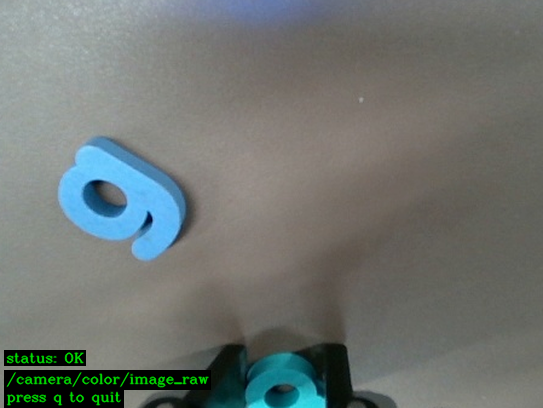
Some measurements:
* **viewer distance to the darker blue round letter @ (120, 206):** 0.136 m
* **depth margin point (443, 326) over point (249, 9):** 0.035 m
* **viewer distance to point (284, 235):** 0.141 m
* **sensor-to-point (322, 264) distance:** 0.145 m
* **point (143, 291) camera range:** 0.149 m
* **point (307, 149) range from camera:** 0.131 m
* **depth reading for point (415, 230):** 0.139 m
